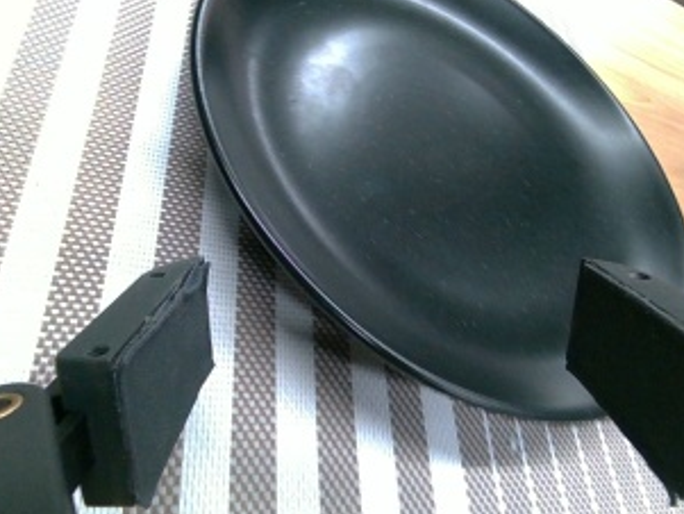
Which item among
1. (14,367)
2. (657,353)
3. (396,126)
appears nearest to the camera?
(657,353)

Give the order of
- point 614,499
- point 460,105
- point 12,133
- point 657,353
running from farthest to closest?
point 460,105 → point 614,499 → point 12,133 → point 657,353

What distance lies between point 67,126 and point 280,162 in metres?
0.062

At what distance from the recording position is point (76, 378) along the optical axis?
6.1 centimetres

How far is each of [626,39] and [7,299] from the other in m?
0.425

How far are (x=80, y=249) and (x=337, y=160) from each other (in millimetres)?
87

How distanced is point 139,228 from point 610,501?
171mm

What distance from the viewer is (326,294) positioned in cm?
12.0

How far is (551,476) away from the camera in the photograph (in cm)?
15.5

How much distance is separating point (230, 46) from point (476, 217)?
10.7cm

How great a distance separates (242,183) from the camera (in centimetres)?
11.3

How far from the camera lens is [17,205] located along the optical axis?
0.409 ft

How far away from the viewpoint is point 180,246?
13.8 cm

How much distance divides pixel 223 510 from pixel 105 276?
0.064m

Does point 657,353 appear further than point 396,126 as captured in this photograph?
No

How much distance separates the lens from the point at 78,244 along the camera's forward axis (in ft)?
0.415

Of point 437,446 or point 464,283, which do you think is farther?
point 464,283

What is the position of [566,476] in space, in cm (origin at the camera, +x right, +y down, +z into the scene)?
(7.3, 7.1, 15.8)

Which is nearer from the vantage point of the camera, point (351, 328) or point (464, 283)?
point (351, 328)

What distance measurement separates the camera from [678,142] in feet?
1.054

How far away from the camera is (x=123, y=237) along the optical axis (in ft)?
0.434

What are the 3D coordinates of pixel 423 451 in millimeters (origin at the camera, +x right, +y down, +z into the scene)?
(23, 56, 140)

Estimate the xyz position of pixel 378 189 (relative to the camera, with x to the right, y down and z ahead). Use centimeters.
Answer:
(1.3, -2.4, 17.6)
